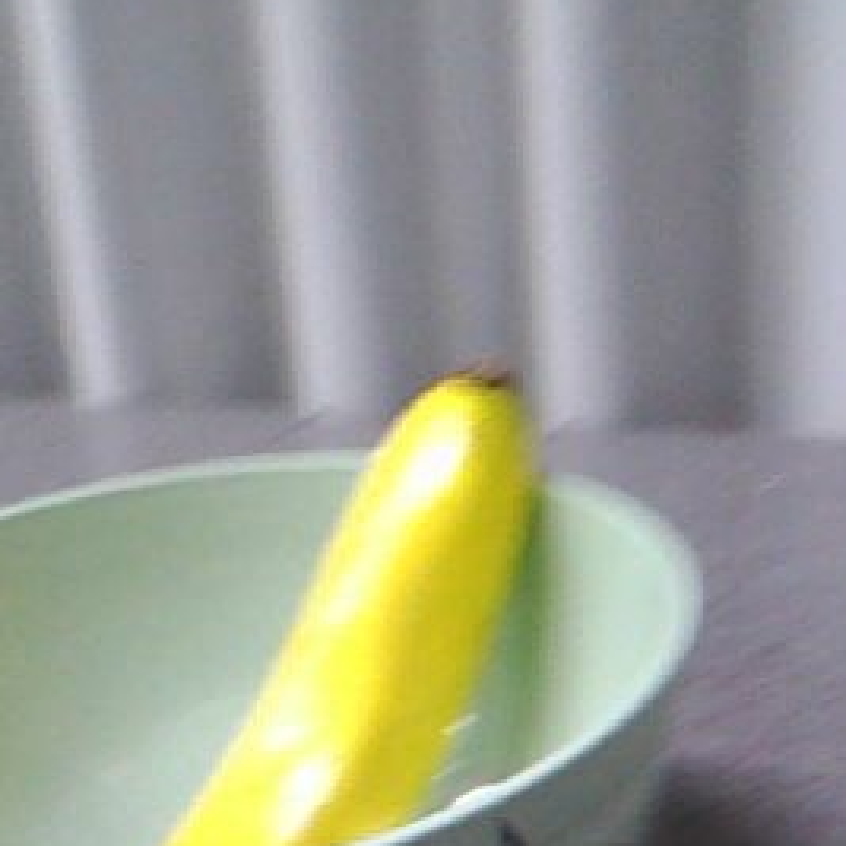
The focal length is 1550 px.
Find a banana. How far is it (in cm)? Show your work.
Pixel: (337, 749)
Endpoints: (294, 618), (463, 712)
Size in pixels = sqrt((463 - 294)^2 + (712 - 618)^2) = 193 px
Real size: about 4.3 cm
Depth = focal length * real size / size in pixels = 1550 * 4.3 / 193 = 34.5 cm
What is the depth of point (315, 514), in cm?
39.2
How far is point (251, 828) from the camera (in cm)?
31.7
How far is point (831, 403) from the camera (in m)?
0.688
